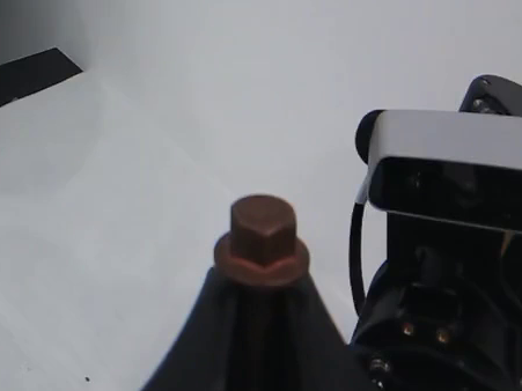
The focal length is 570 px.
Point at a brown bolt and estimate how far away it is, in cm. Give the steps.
Pixel: (262, 235)
Opposite edges: (261, 196), (261, 285)
Apparent size = 285 − 196 = 89 px
Physical size ≈ 1.6 cm
Distance from the camera = focal length × physical size ÷ apparent size = 570 × 1.6 ÷ 89 = 10.2 cm
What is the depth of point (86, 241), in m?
0.547
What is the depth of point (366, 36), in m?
0.533
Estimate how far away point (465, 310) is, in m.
0.202
